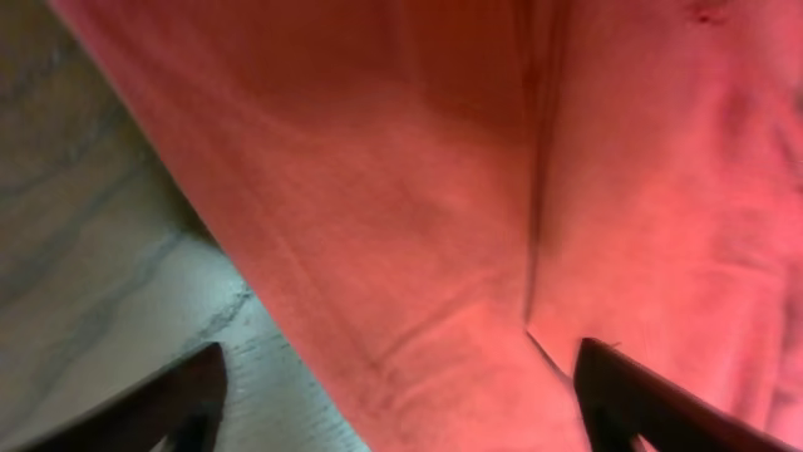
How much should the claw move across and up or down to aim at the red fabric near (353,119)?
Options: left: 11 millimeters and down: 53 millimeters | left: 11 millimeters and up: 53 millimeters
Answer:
left: 11 millimeters and up: 53 millimeters
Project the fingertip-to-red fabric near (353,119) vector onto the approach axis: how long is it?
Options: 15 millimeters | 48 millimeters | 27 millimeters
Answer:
27 millimeters
